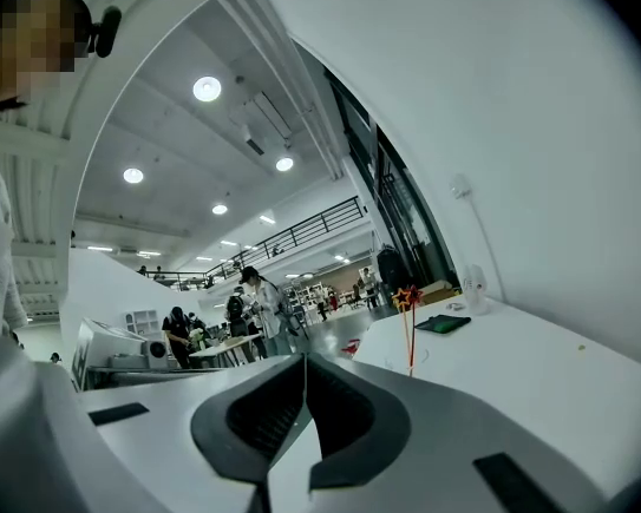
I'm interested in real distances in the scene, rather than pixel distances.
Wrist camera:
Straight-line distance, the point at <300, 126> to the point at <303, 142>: 48 centimeters.
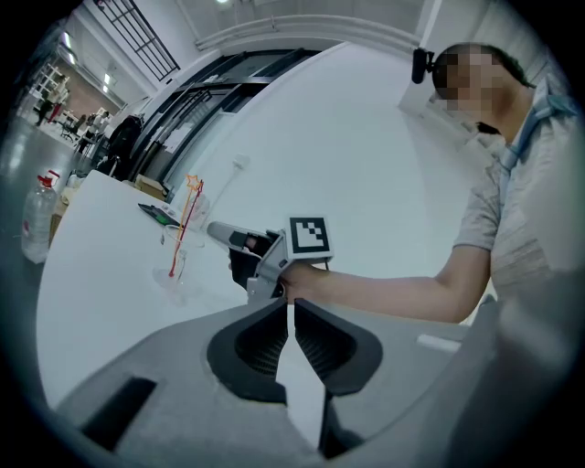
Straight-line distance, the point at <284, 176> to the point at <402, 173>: 74 centimeters.
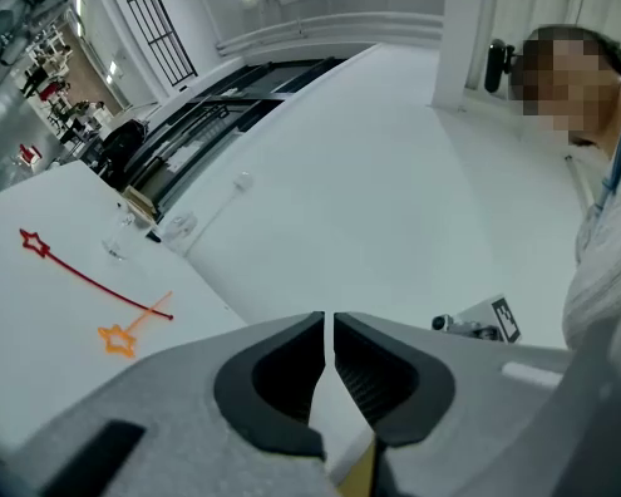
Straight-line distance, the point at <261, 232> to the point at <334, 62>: 370 centimeters.
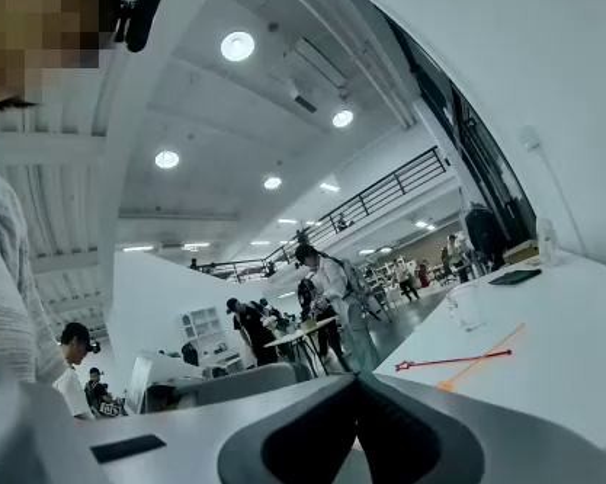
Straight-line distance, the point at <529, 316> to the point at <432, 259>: 523 centimeters.
